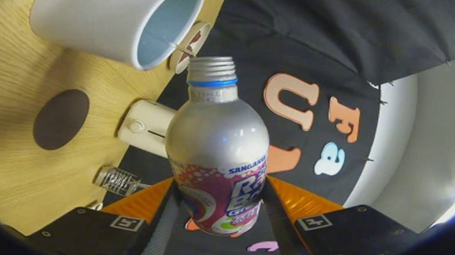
Would rotating the camera to the right push the white cup further from the centre of view? yes
Going left to right through the image, is the white cup the first of the white cup and the silver bottle at <218, 140> you would count? yes
With a gradient filter shading the lower part of the frame, which of the silver bottle at <218, 140> or the white cup receives heavier shading? the silver bottle
Would it be wrong to say the part of the dark brown round coaster at <61, 118> is in the right half of the picture? yes
If the robot grabbed at the view's centre and missed the dark brown round coaster at <61, 118>, which way should the next attempt move, right or left? left
